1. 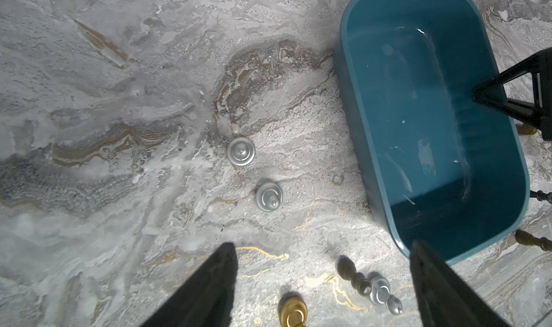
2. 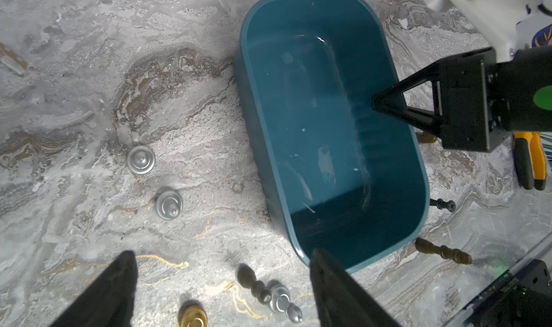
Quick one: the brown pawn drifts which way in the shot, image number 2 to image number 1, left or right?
Right.
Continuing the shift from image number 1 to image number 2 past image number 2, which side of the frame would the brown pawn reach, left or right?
Left.
